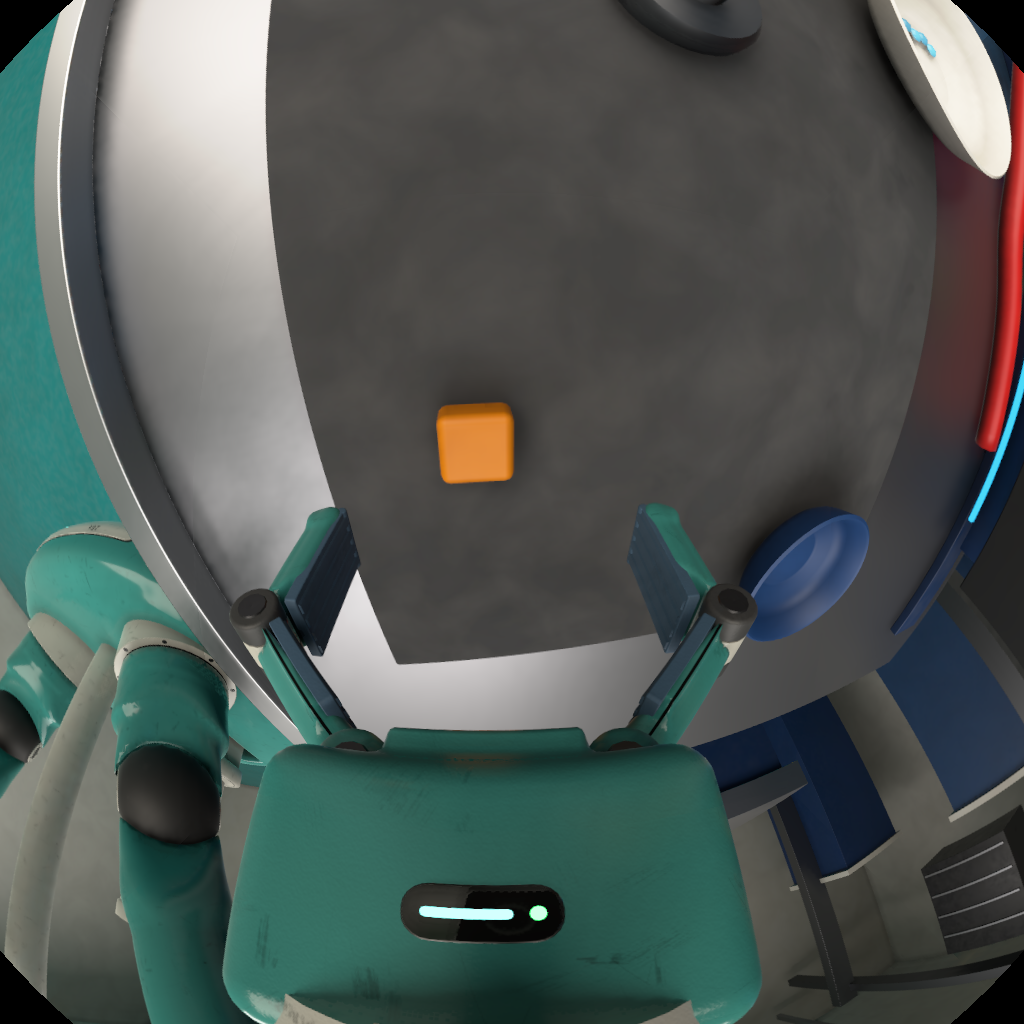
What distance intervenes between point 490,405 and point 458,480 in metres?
0.033

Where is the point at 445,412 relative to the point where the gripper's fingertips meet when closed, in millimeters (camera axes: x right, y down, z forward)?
(-19, -46, 16)

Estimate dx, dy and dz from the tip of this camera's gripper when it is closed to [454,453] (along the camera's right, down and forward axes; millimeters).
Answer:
(-16, -30, 19)

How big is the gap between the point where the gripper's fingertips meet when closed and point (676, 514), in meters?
0.061

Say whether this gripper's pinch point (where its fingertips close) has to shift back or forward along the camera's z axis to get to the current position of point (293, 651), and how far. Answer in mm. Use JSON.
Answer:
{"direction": "back", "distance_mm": 58}

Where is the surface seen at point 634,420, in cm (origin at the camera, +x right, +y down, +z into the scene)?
(5.5, -4.1, 17.5)

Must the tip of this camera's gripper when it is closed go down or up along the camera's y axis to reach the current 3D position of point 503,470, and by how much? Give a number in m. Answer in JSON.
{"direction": "up", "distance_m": 0.024}

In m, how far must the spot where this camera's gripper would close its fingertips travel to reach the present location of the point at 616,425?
0.081

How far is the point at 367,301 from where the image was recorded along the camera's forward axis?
13.4 centimetres

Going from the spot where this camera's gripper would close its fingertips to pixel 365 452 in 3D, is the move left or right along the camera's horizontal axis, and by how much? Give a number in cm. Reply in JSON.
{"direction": "left", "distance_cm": 5.8}

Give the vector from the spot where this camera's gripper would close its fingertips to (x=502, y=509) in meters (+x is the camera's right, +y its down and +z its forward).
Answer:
(0.002, -0.009, 0.058)

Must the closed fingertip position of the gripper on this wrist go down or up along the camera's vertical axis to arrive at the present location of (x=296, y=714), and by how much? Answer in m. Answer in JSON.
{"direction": "down", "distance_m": 0.037}

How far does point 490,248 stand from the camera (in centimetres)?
12.8

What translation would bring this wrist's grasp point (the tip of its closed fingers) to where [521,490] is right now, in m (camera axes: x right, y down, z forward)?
(0.011, -0.017, 0.053)

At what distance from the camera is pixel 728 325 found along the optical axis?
15.1 cm

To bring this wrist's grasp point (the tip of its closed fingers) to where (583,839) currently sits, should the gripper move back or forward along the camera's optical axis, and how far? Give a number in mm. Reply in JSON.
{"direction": "back", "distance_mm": 97}

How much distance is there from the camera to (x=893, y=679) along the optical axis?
4.571 ft

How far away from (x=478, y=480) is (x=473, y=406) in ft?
0.098

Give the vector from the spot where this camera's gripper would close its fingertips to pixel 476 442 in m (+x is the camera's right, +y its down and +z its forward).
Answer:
(-0.007, -0.034, 0.018)

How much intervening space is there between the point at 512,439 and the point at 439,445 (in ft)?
0.093
